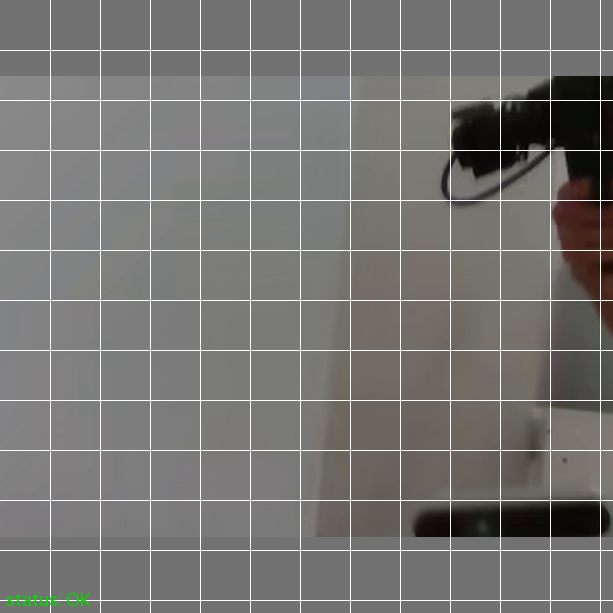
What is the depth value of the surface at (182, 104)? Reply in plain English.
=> 81.9 cm from the camera.
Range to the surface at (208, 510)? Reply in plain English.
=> Maybe 77.3 cm.
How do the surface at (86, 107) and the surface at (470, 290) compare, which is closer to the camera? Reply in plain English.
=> Going with the surface at (86, 107).
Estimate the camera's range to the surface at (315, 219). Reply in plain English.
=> Depth: 81.3 cm.
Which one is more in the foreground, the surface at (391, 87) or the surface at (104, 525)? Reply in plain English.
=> The surface at (104, 525).
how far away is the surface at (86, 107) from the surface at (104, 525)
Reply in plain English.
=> I get 30.0 cm.
